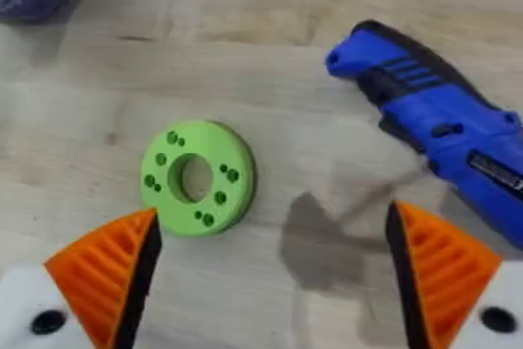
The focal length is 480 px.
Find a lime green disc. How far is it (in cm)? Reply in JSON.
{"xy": [194, 139], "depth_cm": 35.4}
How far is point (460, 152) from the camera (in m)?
0.274
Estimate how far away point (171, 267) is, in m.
0.383
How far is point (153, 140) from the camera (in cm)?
36.6
